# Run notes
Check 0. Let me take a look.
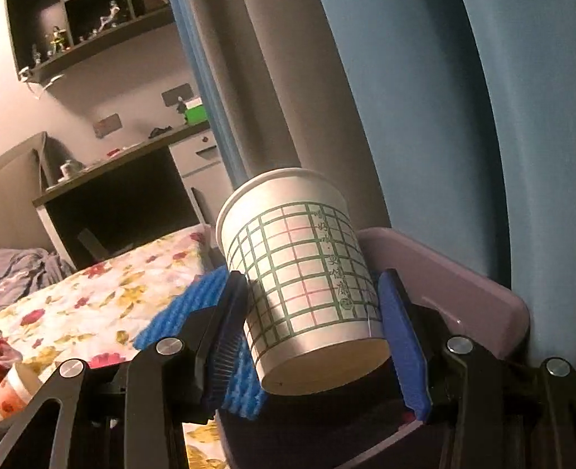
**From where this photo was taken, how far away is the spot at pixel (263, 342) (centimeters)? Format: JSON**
{"answer_cm": 11.6}

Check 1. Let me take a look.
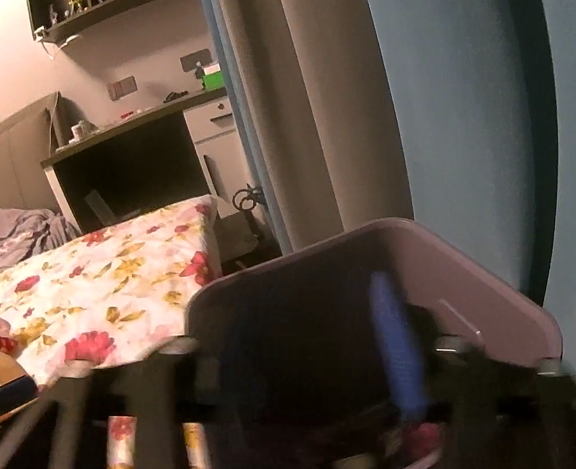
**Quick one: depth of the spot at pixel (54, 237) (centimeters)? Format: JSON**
{"answer_cm": 128.3}

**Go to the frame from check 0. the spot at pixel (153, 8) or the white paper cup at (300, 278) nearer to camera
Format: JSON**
{"answer": "white paper cup at (300, 278)"}

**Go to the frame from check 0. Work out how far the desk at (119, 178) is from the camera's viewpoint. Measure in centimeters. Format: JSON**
{"answer_cm": 154.9}

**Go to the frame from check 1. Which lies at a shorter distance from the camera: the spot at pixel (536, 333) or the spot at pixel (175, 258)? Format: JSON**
{"answer": "spot at pixel (536, 333)"}

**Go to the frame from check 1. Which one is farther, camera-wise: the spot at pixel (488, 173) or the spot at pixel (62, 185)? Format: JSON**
{"answer": "spot at pixel (62, 185)"}

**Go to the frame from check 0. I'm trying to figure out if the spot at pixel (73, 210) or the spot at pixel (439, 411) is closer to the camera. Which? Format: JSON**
{"answer": "spot at pixel (439, 411)"}

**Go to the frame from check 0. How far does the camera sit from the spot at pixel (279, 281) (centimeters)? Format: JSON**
{"answer_cm": 12.1}

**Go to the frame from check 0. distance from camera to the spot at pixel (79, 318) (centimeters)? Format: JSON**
{"answer_cm": 49.4}

